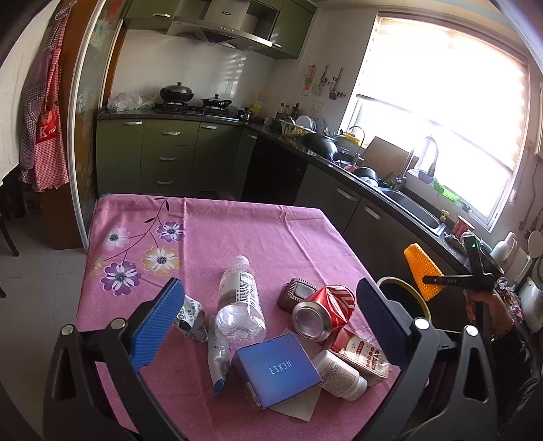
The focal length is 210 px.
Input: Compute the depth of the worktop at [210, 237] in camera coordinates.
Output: about 42.8 cm
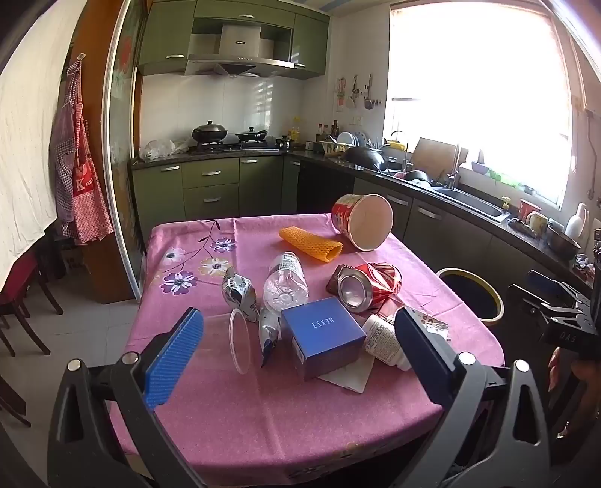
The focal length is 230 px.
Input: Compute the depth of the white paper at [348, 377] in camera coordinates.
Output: about 24.5 cm
